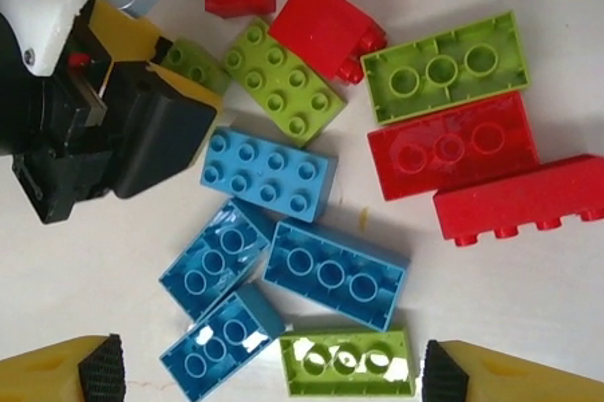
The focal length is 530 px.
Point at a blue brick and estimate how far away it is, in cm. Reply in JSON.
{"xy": [244, 324], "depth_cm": 26.7}
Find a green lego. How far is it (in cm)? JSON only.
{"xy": [470, 63], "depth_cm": 22.2}
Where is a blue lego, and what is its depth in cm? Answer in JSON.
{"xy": [285, 180], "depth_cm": 25.5}
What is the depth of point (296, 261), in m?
0.26
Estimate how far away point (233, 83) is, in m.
0.28
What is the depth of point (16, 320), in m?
0.36
